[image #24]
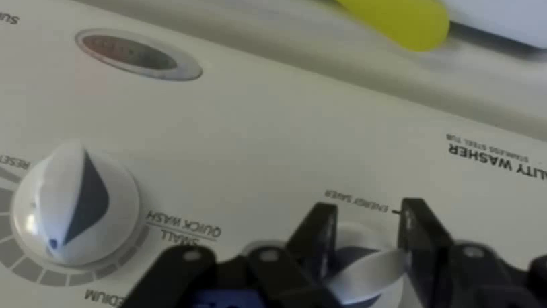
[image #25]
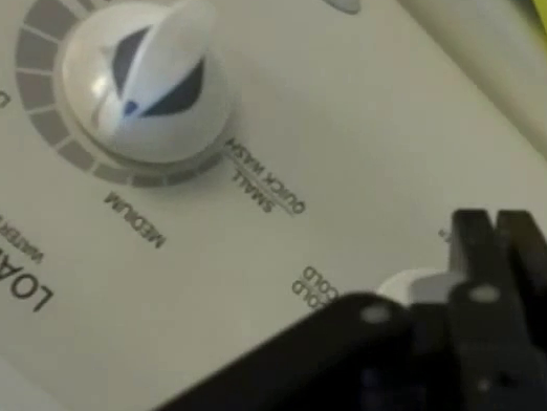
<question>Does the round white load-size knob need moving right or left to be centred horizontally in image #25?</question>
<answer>right</answer>
